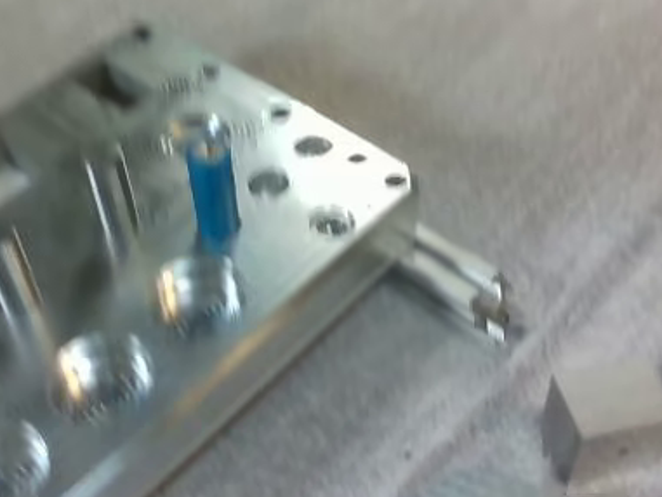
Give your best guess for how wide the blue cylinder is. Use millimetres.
17 millimeters

